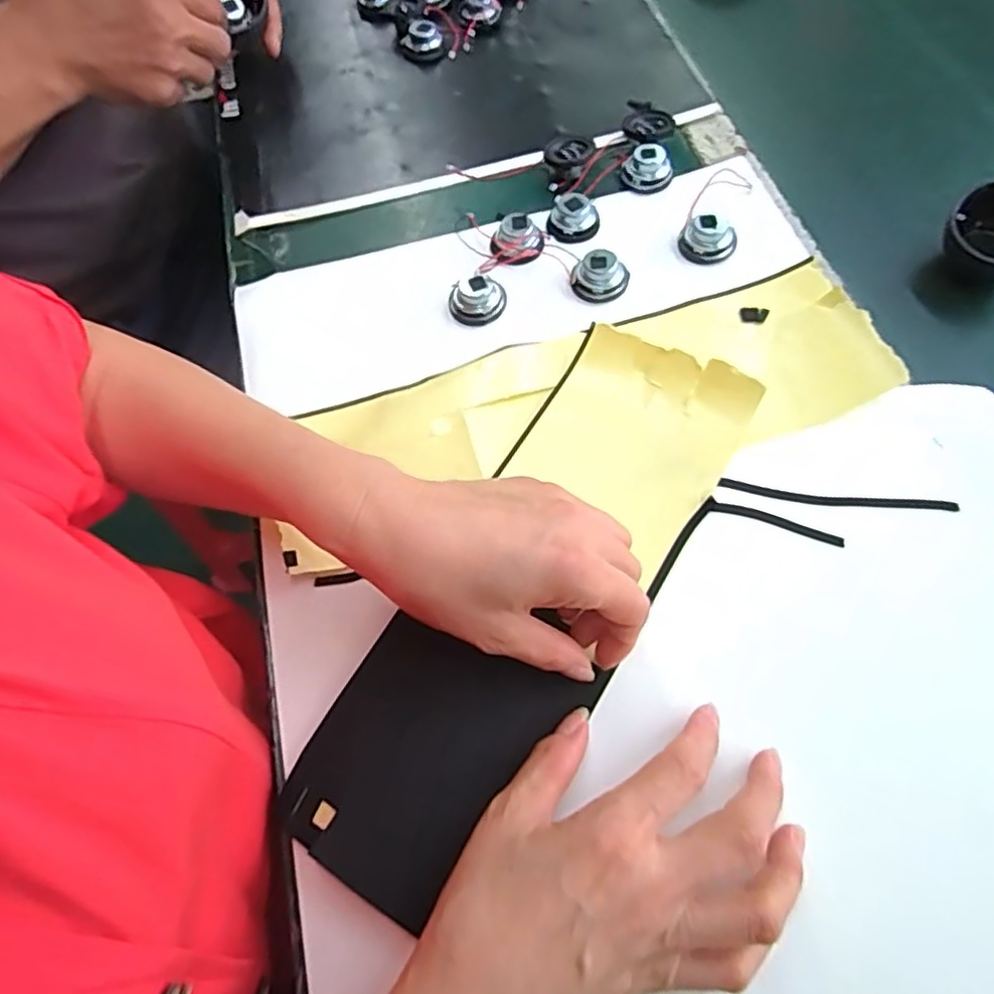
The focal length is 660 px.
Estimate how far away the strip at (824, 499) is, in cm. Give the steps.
Edges: (717, 484), (959, 510)
Real size ~ 13.0 cm
Size in pixels = sqrt((959 - 717)**2 + (510 - 484)**2) = 243 px
Distance = focal length * real size / size in pixels = 660 * 13.0 / 243 = 35.3 cm
